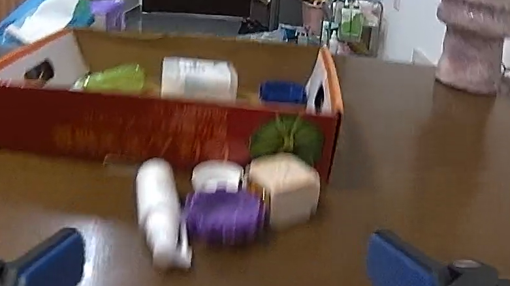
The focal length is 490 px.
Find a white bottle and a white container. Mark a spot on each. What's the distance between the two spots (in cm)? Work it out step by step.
White bottle: pixel (162, 218), depth ≈ 30.7 cm
White container: pixel (198, 78), depth ≈ 52.8 cm
Difference across the image ≈ 11.0 cm
Depth difference = 52.8 − 30.7 = 22.1 cm
Total distance = √(difference across the image² + depth difference²) = √(11.0² + 22.1²) = 24.7 cm
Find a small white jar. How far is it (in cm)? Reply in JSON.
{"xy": [217, 174], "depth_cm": 38.1}
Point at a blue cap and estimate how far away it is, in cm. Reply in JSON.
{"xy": [283, 92], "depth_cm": 56.5}
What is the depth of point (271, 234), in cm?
33.8
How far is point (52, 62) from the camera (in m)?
0.545
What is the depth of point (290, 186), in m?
0.341
